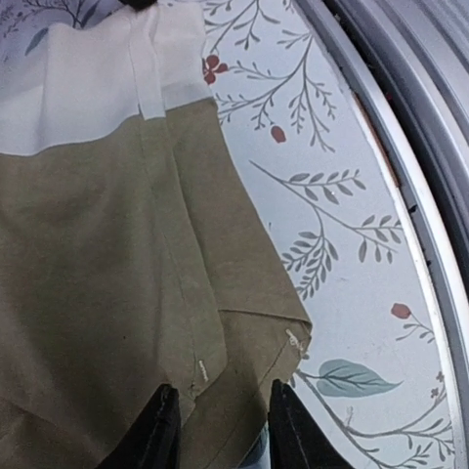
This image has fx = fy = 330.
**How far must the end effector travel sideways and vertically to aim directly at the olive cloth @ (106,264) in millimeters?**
left: 46 millimeters, then up: 22 millimeters

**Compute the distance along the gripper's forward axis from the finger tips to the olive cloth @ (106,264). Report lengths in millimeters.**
approximately 43 millimeters

